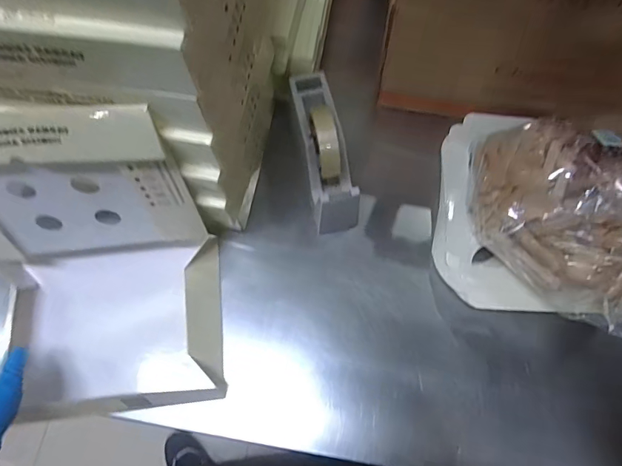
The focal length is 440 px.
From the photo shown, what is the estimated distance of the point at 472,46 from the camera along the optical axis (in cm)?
57.4

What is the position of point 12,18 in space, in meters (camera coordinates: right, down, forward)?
(-0.219, -0.158, 0.320)

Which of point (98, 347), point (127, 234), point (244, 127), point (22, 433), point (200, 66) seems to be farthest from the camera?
point (22, 433)

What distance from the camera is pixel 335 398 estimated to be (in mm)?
575

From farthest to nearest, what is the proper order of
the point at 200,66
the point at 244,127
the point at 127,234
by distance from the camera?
the point at 127,234 > the point at 244,127 > the point at 200,66

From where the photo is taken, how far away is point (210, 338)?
0.585m

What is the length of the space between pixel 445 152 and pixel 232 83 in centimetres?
35.0

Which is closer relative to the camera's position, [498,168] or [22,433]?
[498,168]

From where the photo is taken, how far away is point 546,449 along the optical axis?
54.2 centimetres

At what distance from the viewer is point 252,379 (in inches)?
23.33

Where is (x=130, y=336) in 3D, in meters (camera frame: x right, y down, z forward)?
(-0.251, 0.144, 0.609)

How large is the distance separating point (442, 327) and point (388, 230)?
15.7 centimetres

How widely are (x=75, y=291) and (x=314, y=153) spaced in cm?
39.0

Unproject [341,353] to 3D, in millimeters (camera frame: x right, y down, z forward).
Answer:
(41, 163, 590)

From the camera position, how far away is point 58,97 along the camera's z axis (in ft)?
1.327

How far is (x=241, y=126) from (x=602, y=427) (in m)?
0.580

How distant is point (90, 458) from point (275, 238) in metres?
1.183

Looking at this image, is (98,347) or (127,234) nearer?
(98,347)

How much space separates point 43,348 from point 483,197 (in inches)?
24.49

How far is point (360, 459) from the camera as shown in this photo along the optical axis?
55.1 cm

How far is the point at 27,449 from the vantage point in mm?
1285

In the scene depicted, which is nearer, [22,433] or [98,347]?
[98,347]

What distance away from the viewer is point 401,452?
1.792 ft
